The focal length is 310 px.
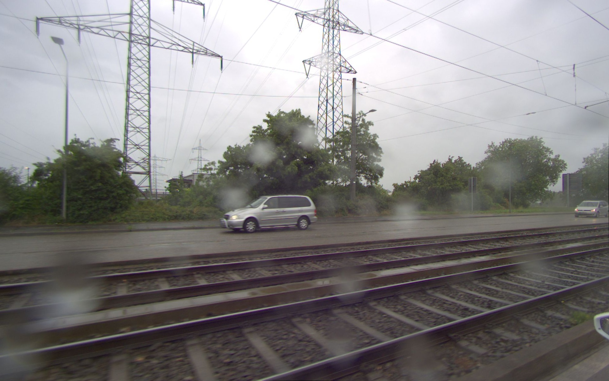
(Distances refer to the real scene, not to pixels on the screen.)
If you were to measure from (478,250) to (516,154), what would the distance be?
72495 millimetres

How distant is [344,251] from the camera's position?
861cm

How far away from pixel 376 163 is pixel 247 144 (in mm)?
12654

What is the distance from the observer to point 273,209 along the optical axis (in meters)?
15.0

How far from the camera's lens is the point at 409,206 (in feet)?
103

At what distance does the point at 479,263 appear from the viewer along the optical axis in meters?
7.43

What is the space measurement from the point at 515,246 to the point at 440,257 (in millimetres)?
3808

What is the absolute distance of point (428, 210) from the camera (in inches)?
1229

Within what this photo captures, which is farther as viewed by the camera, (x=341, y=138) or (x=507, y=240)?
(x=341, y=138)

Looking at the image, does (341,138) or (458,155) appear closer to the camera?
(341,138)

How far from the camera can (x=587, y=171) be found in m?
62.4

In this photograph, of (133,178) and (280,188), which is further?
(280,188)

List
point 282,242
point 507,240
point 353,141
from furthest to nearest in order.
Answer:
point 353,141 → point 507,240 → point 282,242

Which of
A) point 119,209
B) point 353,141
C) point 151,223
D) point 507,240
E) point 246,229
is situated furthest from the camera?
point 353,141

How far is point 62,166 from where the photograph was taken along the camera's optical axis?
1661 centimetres

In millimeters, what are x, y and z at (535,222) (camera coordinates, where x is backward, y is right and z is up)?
(-19147, 14010, -1728)

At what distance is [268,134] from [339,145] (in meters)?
9.73

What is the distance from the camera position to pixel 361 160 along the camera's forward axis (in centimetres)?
3148

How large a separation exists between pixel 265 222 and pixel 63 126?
12155 millimetres

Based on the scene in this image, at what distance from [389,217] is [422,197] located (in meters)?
10.6

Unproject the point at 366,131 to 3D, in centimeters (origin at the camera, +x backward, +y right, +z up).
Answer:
(-3138, 596, 587)

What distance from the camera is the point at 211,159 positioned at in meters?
25.5

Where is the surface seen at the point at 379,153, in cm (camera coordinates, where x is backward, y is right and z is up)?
(-3130, 733, 377)
